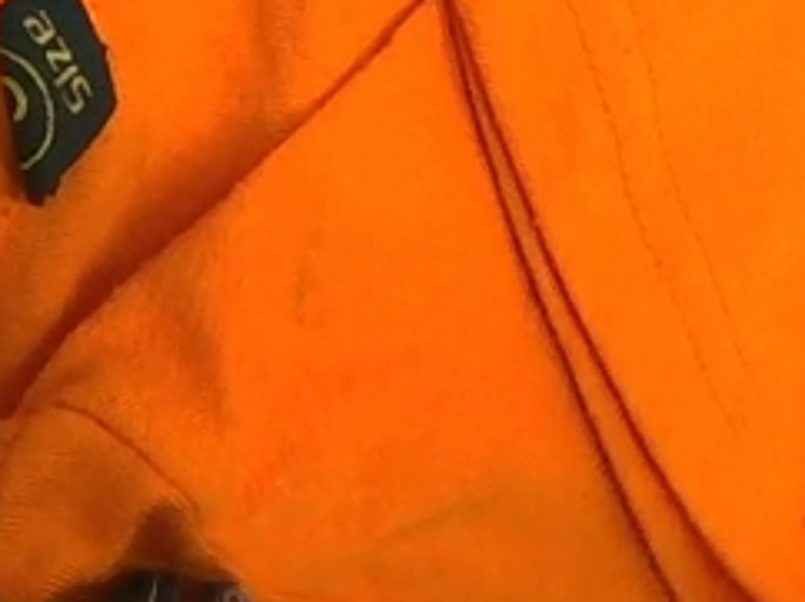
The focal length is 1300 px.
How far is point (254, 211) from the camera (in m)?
0.141
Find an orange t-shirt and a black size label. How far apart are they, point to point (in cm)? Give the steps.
Orange t-shirt: pixel (670, 247), depth ≈ 16.6 cm
Black size label: pixel (54, 64), depth ≈ 12.3 cm
Gap in the image plane ≈ 7.3 cm
Depth gap = 16.6 - 12.3 = 4.3 cm
Total distance = sqrt(gap in the image plane^2 + depth gap^2) = sqrt(7.3^2 + 4.3^2) = 8.5 cm
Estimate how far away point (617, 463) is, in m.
0.172
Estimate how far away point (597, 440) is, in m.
0.172
